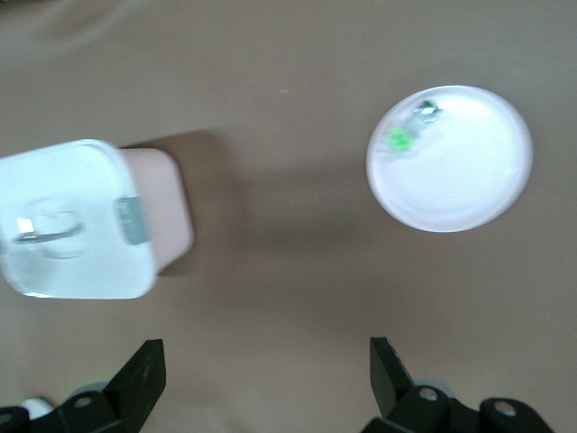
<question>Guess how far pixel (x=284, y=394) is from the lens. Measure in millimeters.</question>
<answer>655</answer>
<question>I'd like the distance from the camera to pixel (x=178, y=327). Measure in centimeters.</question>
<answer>71.2</answer>
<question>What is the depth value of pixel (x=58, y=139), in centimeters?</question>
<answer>69.9</answer>
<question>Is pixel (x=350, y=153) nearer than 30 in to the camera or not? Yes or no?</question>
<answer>yes</answer>
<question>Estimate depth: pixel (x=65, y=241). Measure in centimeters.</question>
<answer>53.7</answer>
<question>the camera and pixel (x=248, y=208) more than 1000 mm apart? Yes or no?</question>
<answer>no</answer>
